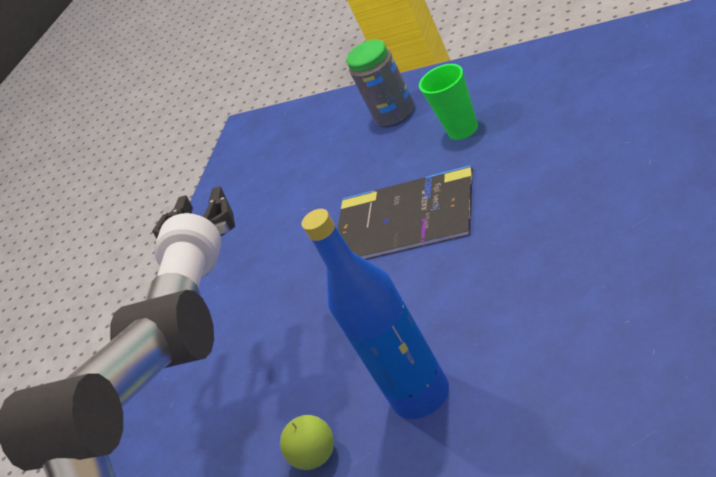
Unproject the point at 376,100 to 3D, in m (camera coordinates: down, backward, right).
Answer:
(-0.226, -1.612, 0.030)

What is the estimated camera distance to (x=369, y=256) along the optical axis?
142.6cm

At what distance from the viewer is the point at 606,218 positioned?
1.29 m

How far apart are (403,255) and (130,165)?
265.6cm

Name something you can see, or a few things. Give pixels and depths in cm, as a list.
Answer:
- cup (450, 100): 148.6 cm
- bottle (378, 324): 107.4 cm

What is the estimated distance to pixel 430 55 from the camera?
2549mm

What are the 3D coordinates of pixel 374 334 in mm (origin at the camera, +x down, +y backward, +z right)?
(105, -1081, 18)

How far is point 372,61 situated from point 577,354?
2.091ft

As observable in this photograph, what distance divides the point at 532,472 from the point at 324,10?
130.63 inches

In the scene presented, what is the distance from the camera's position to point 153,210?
3539 mm

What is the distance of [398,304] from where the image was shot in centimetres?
108.9

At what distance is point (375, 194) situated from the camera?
1516mm

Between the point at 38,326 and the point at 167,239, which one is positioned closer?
the point at 167,239

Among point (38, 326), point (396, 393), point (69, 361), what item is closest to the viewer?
point (396, 393)

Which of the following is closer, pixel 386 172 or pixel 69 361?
pixel 386 172

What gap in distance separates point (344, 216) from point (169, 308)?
0.50 meters

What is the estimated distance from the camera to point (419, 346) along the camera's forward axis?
1.13 m

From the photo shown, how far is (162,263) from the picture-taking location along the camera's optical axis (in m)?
1.18
